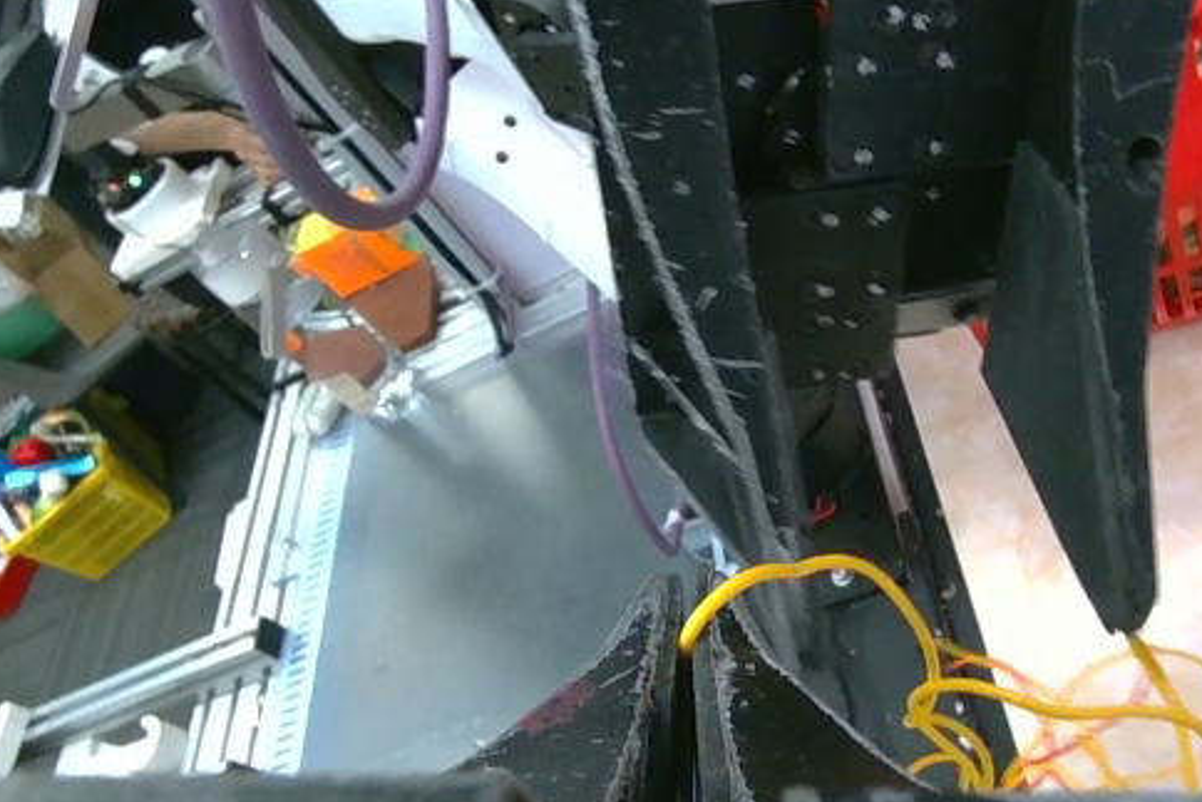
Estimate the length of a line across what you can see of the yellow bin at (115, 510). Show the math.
Actual span ~ 30.7 cm
Edges: (57, 567), (139, 477)
Apparent span = sqrt((139 - 57)**2 + (567 - 477)**2) = 122 px
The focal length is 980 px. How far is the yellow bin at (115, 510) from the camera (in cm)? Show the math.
Depth = focal length * actual span / apparent span = 980 * 30.7 / 122 = 246.6 cm
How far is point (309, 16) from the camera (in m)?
0.45
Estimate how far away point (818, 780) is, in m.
0.07
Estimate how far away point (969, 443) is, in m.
0.60
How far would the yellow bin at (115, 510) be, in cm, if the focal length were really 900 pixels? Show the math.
Depth = focal length * actual span / apparent span = 900 * 30.7 / 122 = 226.5 cm
